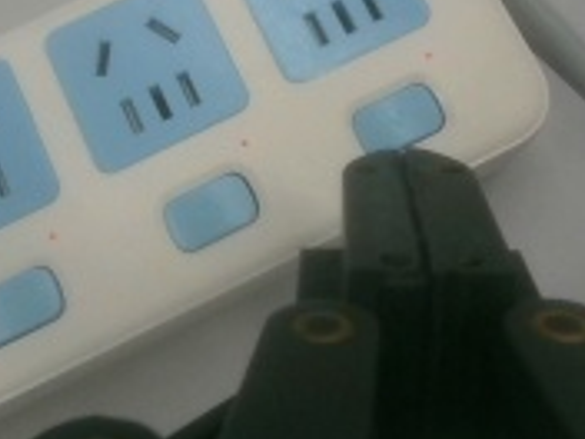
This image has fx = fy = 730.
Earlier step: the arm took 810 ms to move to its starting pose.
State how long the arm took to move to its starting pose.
810 ms
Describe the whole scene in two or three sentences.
A white power strip with blue socket panels and blue switches lies at an angle on a plain grey surface. A dark gripper reaches in from the bottom of the view, with its closed fingertips at the edge of the rightmost visible switch.
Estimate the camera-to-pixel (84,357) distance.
Roughly 14.4 centimetres
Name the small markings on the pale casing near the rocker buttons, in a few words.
Small red dots
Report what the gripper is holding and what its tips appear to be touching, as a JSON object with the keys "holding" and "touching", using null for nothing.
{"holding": null, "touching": "blue switch on the power strip"}
